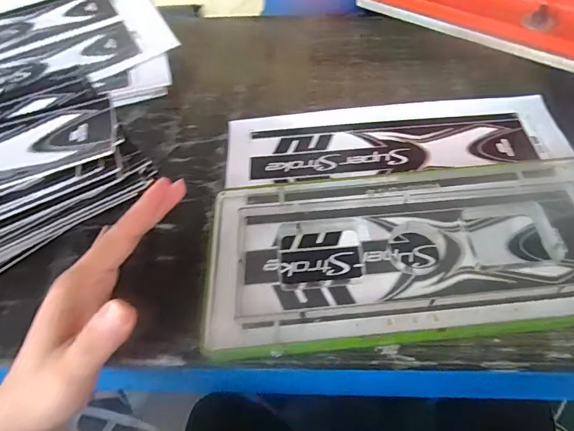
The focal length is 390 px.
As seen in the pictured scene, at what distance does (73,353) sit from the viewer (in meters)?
0.21

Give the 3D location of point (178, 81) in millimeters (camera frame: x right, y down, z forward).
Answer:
(-122, -152, 452)

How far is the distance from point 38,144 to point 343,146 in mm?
249

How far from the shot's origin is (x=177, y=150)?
397mm

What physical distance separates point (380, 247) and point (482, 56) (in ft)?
0.93

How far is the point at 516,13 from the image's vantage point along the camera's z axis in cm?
36.0

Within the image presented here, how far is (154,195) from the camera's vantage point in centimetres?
27.6

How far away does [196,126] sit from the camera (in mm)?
417

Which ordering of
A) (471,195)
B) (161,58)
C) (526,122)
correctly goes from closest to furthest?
1. (471,195)
2. (526,122)
3. (161,58)

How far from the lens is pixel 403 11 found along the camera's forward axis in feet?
1.35

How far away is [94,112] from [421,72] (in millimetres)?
331

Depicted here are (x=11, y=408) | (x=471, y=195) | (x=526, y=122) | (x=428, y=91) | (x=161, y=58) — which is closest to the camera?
(x=11, y=408)

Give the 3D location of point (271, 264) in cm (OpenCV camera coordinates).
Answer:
(-1.2, 3.8, 30.2)

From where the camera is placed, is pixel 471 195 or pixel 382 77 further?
pixel 382 77

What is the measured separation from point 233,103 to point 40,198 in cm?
20.4

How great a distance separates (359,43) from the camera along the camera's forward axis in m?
0.46

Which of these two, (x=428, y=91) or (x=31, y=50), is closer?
(x=428, y=91)

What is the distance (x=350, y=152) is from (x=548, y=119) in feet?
0.66

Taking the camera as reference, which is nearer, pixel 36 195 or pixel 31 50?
pixel 36 195

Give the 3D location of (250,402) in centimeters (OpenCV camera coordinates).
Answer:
(-7.2, 38.1, 79.9)

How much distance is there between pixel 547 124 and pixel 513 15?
0.370 ft

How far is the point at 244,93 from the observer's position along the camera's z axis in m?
0.44

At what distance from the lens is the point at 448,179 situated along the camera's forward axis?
1.055 ft
